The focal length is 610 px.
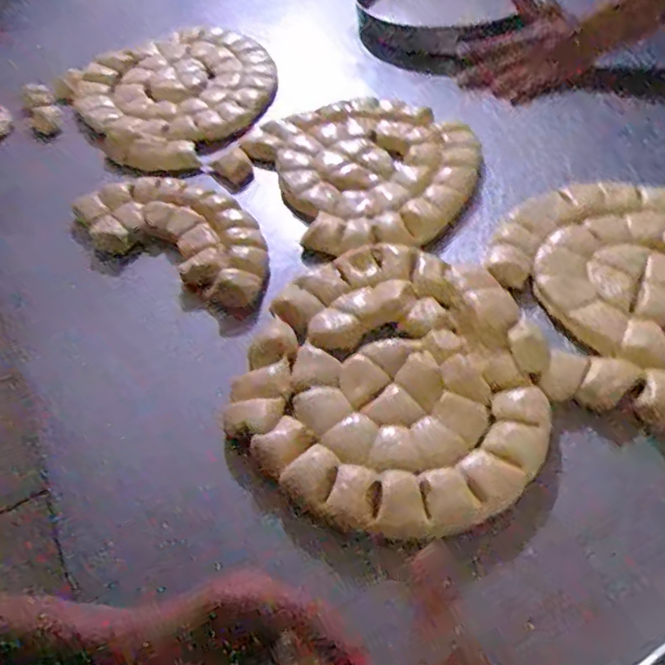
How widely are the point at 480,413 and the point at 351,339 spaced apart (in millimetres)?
140

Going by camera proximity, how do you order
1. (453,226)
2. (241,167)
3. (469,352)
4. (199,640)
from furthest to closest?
(241,167) > (453,226) > (469,352) > (199,640)

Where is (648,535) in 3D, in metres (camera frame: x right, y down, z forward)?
(0.237, 0.152, 0.460)

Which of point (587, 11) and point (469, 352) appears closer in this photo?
point (469, 352)

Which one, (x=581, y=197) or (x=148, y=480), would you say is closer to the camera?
(x=148, y=480)

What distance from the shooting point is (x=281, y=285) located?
64.6cm

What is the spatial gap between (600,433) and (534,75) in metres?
0.560

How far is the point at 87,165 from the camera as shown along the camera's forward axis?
897 millimetres

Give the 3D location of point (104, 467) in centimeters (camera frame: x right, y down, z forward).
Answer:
(-21.0, 12.4, 56.4)

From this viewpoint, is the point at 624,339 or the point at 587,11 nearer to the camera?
the point at 624,339

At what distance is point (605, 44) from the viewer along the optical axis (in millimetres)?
833

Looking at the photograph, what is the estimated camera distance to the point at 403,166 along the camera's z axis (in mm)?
747

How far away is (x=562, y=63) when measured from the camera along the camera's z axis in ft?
2.759

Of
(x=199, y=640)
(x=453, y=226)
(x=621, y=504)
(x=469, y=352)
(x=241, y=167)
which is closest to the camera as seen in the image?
(x=199, y=640)

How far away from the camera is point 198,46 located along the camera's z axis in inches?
39.37

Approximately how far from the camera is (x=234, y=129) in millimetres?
854

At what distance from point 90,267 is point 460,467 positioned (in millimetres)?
501

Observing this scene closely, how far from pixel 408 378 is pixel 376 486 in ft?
0.350

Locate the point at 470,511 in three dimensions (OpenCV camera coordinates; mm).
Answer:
(106, 138, 473)

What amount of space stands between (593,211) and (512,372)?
249 mm

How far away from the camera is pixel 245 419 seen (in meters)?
0.538

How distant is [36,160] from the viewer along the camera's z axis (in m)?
0.904

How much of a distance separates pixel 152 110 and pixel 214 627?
734mm
